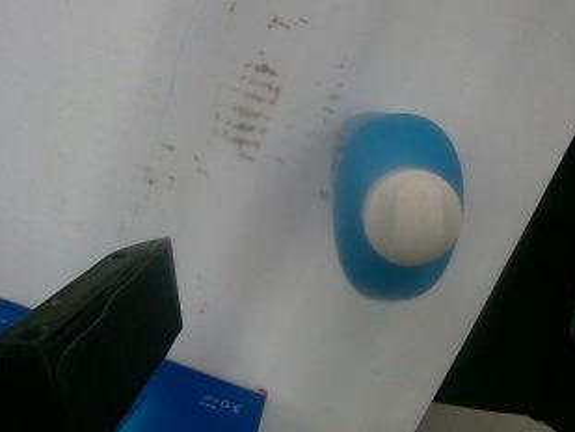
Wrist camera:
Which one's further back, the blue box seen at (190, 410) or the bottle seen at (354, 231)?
The blue box sits farther back.
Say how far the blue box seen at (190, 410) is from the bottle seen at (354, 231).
Somewhere around 24.7 cm.
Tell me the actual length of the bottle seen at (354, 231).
around 7.6 cm
